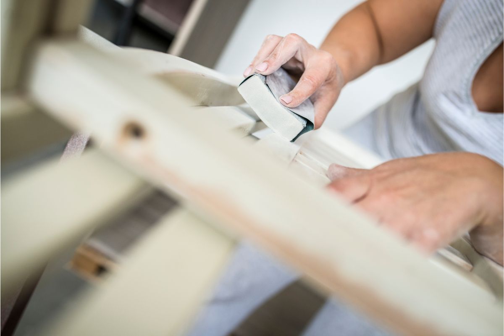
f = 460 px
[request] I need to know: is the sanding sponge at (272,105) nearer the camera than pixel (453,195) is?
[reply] no
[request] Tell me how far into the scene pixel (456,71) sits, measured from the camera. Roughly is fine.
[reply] approximately 0.64 metres
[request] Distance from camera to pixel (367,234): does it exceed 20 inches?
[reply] no
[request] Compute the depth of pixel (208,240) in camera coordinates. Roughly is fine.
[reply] approximately 0.31 metres
